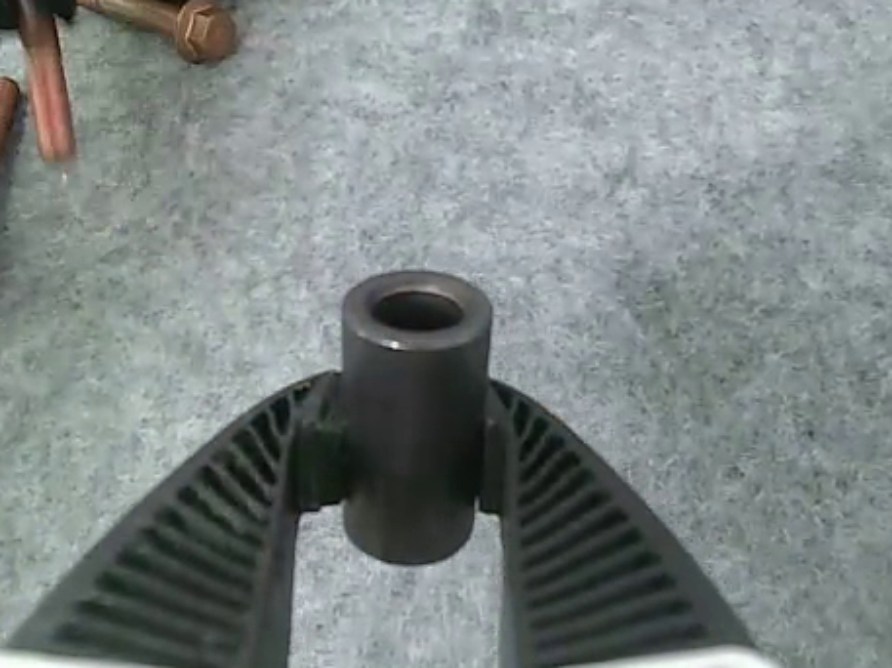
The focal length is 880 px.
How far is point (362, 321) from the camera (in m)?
0.109
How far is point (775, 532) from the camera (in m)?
0.204
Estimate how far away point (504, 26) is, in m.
0.266
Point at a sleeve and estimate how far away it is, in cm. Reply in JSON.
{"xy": [416, 415], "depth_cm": 11.0}
